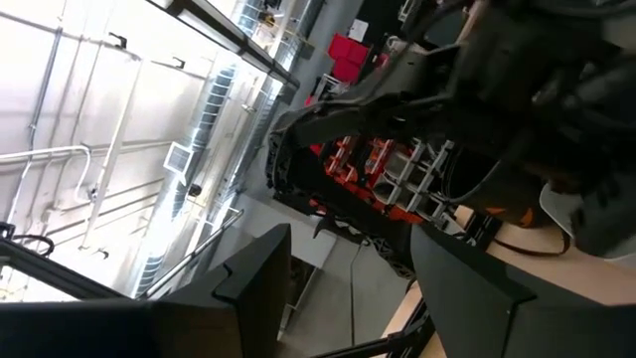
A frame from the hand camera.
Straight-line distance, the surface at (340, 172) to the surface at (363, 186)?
0.6 feet

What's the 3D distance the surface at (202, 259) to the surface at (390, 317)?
11.2 feet

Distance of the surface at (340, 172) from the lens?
7.5 feet

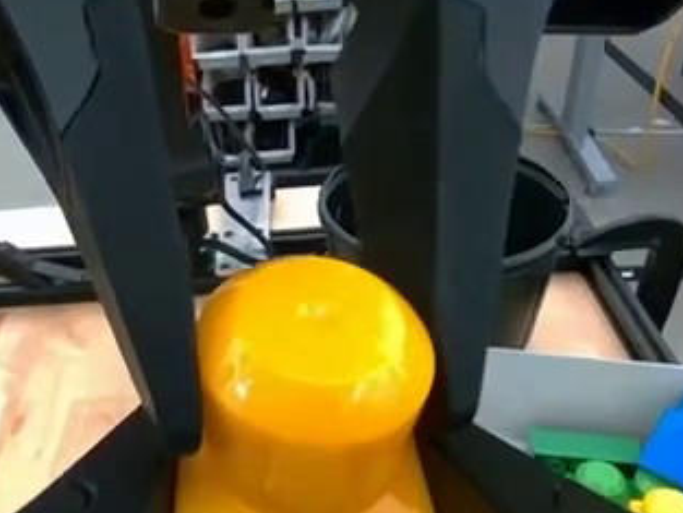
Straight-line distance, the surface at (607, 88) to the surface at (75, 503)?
10.8 feet

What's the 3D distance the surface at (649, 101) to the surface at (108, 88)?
10.4 feet

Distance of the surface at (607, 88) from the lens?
10.1 feet

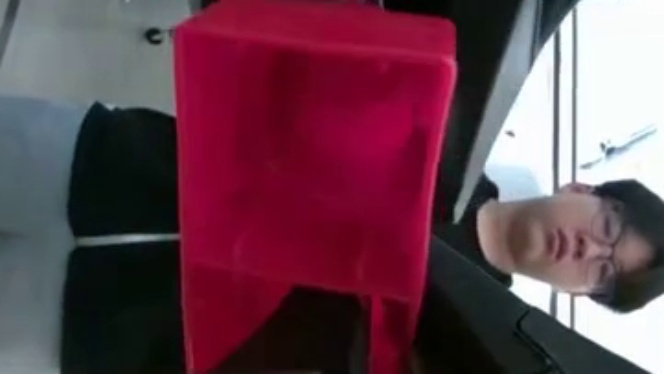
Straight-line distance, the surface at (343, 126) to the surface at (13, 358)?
2.3 feet

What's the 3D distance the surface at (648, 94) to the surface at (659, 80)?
0.3 feet

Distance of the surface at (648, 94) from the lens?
9.9 feet

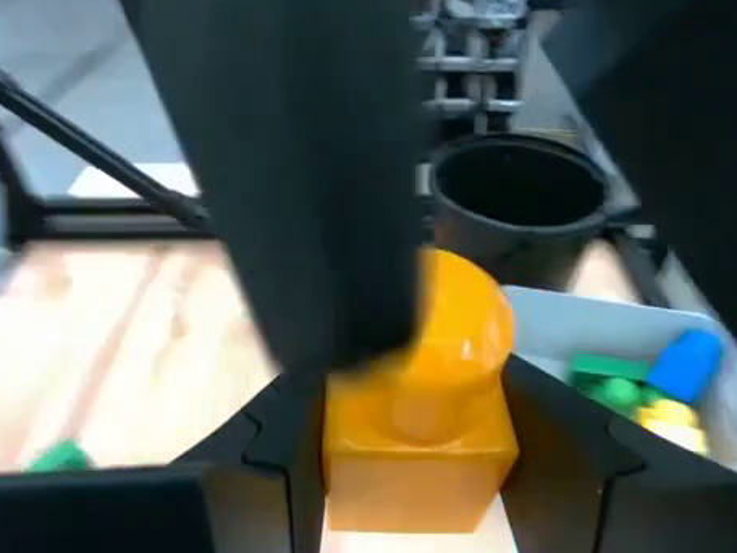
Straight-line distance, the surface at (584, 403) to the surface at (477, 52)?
7.2 feet

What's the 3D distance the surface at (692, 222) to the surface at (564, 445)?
0.1 feet

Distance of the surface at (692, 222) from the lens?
0.2 feet

